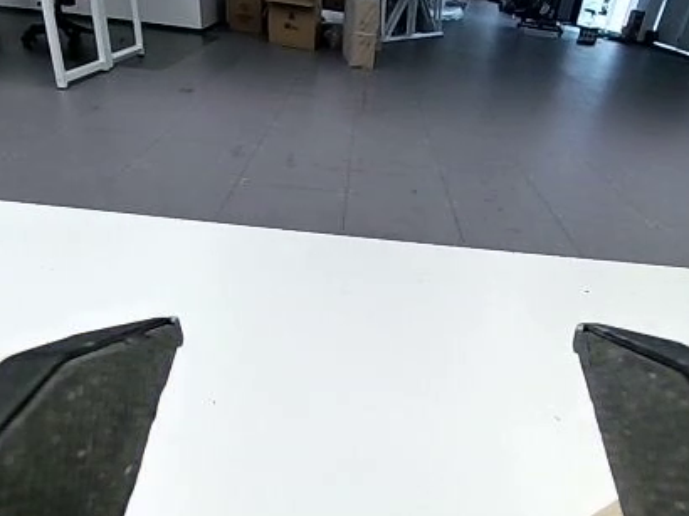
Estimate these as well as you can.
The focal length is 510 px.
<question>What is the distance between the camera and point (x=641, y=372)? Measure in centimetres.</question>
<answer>7.1</answer>
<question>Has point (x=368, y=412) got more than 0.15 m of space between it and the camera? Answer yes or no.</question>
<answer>Yes</answer>
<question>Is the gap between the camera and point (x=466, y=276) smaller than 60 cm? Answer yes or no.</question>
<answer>Yes</answer>
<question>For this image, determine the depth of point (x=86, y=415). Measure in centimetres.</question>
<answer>7.2</answer>
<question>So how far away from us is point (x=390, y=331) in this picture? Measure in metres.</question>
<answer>0.296</answer>
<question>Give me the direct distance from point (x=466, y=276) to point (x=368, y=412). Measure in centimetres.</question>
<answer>15.3</answer>
